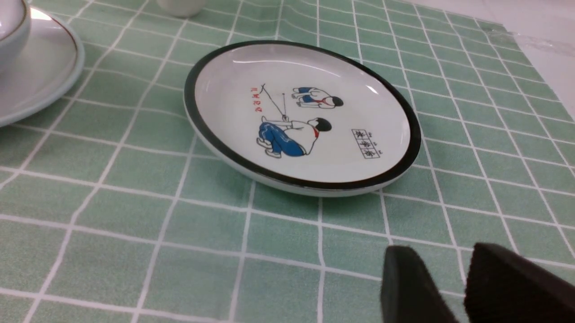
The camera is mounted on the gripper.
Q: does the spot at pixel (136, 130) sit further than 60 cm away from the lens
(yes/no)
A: No
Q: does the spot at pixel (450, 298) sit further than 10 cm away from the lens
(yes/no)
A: Yes
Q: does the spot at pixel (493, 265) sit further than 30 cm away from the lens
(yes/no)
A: No
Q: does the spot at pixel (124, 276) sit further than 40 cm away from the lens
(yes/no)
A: No
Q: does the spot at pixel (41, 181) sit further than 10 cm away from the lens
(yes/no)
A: Yes
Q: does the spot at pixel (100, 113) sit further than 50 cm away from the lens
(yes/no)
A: No
